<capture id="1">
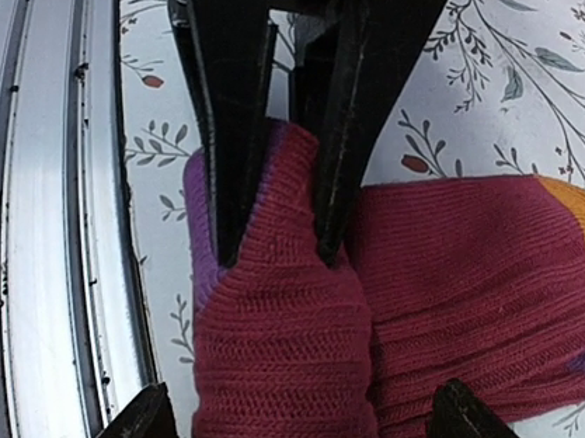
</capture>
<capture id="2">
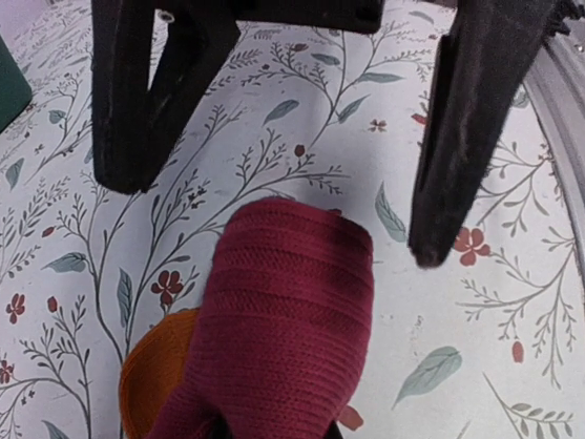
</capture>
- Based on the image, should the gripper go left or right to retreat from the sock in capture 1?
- left
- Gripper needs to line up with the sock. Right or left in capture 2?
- left
